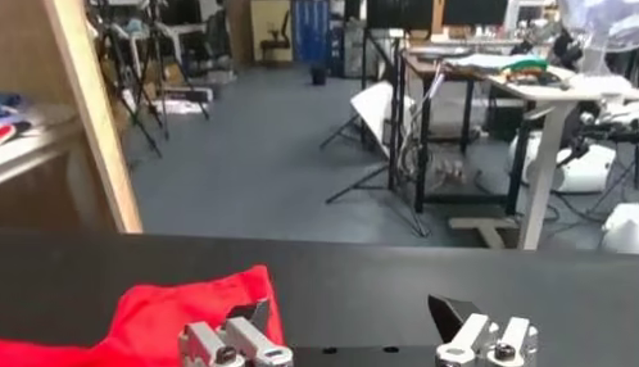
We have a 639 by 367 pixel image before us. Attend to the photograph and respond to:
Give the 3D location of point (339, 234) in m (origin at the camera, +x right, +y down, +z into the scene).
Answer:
(0.099, 0.253, 2.086)

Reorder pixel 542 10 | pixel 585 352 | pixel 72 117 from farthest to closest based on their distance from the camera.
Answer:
1. pixel 542 10
2. pixel 72 117
3. pixel 585 352

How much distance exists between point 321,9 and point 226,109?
3.241 m

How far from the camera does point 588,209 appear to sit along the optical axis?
2.202 meters

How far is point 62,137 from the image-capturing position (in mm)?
1029

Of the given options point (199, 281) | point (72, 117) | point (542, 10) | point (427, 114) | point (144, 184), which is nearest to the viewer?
point (199, 281)

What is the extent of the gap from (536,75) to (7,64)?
1.663 metres

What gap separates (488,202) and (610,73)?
111.6cm

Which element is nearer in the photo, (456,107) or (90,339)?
(90,339)

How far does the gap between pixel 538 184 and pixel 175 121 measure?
3.512m

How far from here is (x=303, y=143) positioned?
3.450 metres

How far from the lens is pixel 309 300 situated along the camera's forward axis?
1.309 feet

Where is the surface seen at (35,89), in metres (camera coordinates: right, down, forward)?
(-0.869, -0.286, 1.323)

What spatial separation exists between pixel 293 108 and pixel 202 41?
7.307ft

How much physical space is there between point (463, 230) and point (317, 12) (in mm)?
5702

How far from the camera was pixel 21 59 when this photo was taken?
1288 millimetres

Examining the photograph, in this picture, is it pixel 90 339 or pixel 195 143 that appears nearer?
pixel 90 339

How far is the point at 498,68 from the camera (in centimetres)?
150.0

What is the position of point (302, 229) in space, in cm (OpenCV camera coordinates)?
(-8.7, 23.3, 214.8)

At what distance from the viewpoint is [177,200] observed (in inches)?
99.51

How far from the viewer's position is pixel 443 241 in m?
1.961

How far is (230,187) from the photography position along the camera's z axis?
2677 mm

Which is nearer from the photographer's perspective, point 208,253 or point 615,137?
point 208,253
